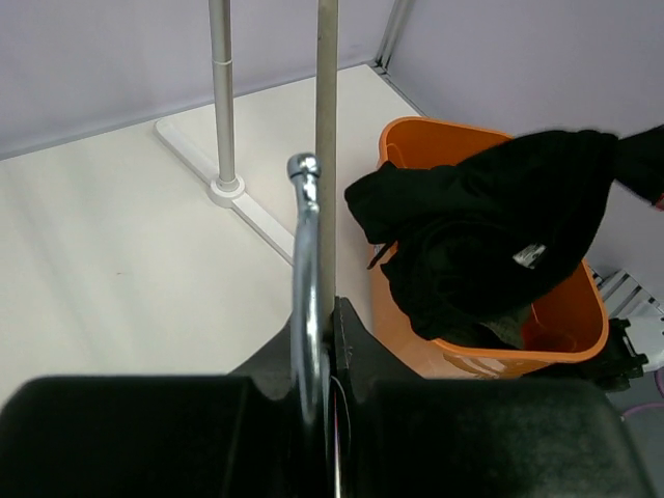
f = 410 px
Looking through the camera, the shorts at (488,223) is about 0.447 m away.
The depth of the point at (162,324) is 0.541 m.
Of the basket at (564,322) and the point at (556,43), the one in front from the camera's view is the basket at (564,322).
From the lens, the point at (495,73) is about 0.828 m away.
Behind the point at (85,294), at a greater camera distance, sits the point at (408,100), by 0.459 m.
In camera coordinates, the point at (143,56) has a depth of 0.665 m.
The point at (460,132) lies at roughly 0.650 m from the camera.
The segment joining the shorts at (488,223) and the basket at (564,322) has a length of 0.223 m.
